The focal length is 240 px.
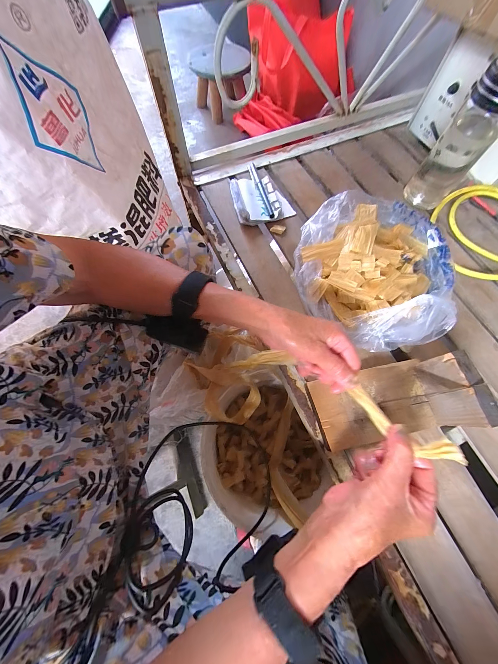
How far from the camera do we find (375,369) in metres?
0.318

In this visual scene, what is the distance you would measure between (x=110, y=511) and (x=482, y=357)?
0.520 m

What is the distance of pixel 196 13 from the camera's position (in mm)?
1125

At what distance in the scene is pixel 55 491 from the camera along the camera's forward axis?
0.718ft

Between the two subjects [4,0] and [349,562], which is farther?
[4,0]

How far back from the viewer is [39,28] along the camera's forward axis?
234mm

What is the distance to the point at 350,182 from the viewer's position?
0.474 metres

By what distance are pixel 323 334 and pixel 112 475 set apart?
289 mm

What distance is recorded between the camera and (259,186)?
44.8 cm

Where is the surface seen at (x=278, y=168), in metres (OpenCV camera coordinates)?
(0.058, -0.329, 0.481)

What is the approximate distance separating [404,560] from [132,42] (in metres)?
1.886

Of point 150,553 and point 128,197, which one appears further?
point 128,197

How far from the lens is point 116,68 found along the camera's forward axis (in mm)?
350

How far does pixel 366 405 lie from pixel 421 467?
0.069m

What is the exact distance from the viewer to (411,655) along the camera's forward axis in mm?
392

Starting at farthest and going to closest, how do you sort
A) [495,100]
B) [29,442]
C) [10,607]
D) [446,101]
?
[446,101] → [495,100] → [29,442] → [10,607]

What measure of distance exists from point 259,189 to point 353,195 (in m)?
0.169

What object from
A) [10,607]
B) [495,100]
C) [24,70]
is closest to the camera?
[10,607]

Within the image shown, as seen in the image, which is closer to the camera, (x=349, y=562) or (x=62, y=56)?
(x=349, y=562)

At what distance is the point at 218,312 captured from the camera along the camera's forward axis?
0.859 ft

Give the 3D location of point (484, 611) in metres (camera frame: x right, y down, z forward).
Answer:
(0.246, 0.291, 0.249)

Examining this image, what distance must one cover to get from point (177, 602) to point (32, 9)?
0.589 meters

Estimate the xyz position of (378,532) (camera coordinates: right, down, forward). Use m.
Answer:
(0.100, 0.155, 0.185)
